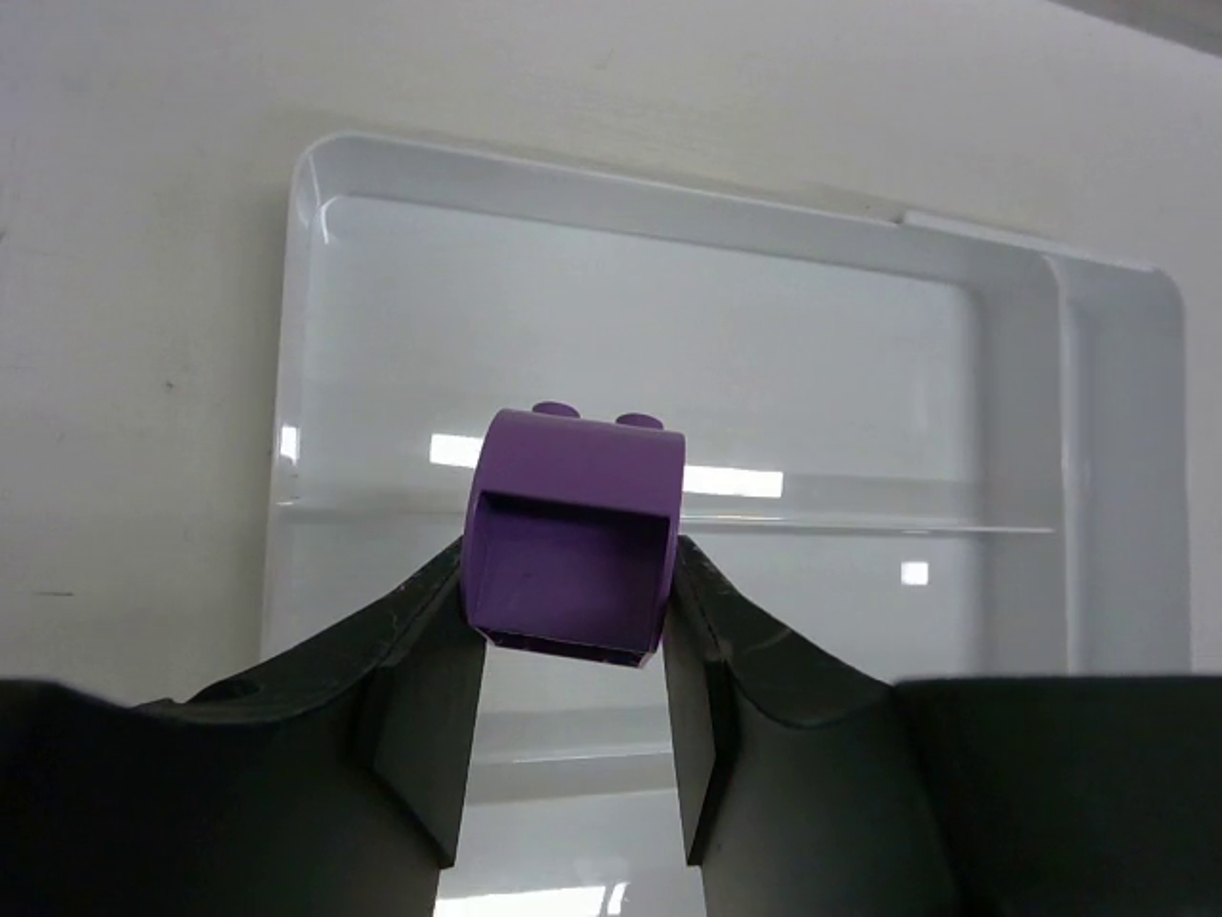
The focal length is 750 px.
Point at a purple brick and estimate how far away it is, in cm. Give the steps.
Pixel: (573, 526)
Edges: (466, 516), (677, 548)
Size in pixels = sqrt((677 - 466)^2 + (548 - 516)^2) = 213 px
Actual size ≈ 3.4 cm
Distance = focal length * actual size / size in pixels = 750 * 3.4 / 213 = 12.0 cm
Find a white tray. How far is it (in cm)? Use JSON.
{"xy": [802, 325], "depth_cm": 27.5}
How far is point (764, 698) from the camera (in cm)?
6.8
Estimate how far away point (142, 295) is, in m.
0.212
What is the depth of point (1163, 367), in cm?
28.4
